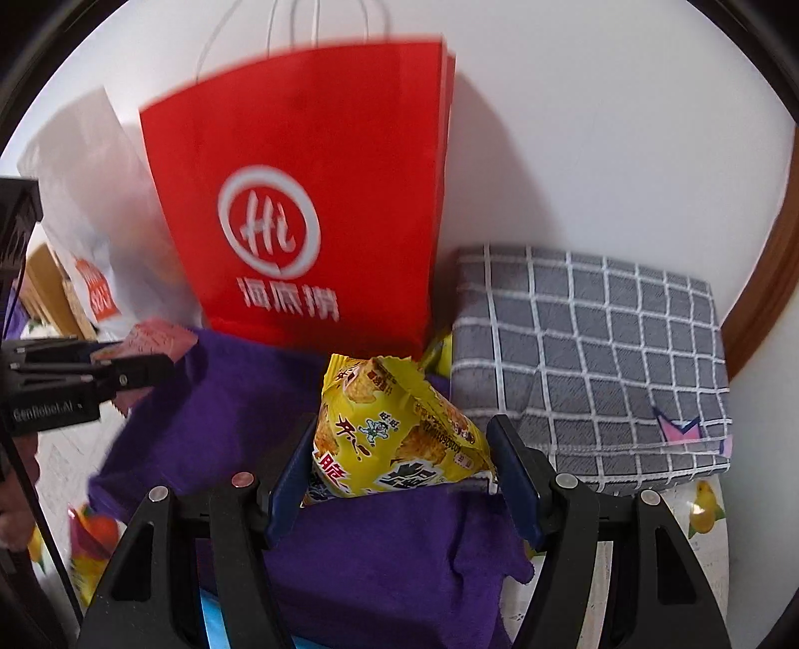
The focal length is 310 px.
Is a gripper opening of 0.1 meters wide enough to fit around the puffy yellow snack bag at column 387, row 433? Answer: yes
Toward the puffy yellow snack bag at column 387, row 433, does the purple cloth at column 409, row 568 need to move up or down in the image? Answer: up
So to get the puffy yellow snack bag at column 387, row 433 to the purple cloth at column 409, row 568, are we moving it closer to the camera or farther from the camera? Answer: farther
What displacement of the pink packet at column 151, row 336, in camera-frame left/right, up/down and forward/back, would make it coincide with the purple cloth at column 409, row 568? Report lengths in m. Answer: right: 0.172 meters, down: 0.156 meters and forward: 0.012 meters
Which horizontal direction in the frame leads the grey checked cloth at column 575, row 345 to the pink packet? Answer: left
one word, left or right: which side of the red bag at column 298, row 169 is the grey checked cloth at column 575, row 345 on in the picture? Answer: right
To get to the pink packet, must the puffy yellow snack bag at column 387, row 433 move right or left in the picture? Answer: left
